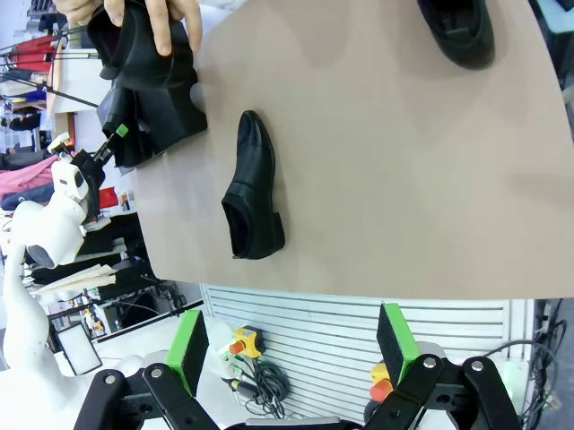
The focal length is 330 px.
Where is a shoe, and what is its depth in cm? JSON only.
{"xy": [256, 227], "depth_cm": 55.1}
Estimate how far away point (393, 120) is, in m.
0.42
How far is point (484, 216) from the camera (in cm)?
36.4
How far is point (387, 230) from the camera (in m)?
0.47
